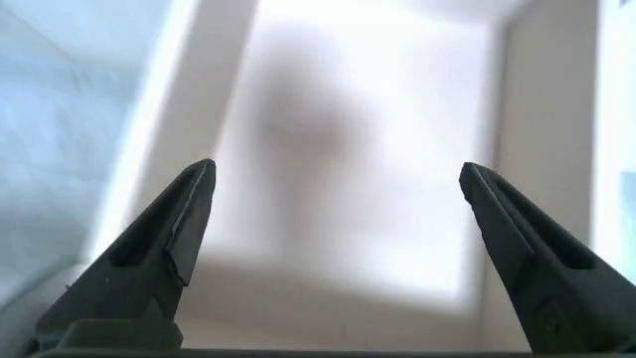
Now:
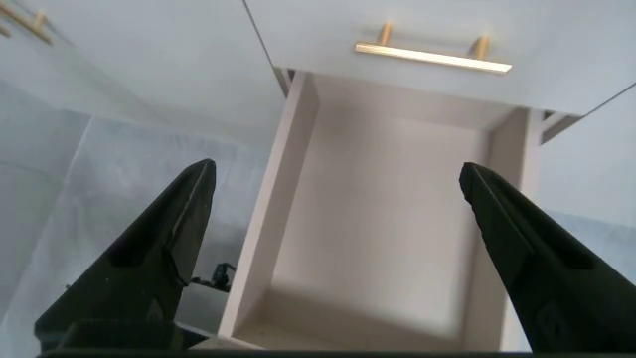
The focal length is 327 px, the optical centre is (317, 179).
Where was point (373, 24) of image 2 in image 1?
out of view
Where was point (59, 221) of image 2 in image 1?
out of view
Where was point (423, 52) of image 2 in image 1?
out of view
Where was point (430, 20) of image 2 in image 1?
out of view
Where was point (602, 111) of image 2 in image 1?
out of view
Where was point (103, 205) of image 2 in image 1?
out of view
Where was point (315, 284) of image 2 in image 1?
[255, 250]
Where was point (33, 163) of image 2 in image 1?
out of view
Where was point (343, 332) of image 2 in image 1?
[299, 318]
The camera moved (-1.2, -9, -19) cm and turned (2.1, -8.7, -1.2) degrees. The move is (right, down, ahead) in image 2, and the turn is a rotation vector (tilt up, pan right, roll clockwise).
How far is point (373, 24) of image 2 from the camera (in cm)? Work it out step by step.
Same point in image 1: out of view, so can't triangulate
Depth ≈ 32.2 cm
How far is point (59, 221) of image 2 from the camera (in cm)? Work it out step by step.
Same point in image 1: out of view, so can't triangulate
Depth ≈ 108.0 cm
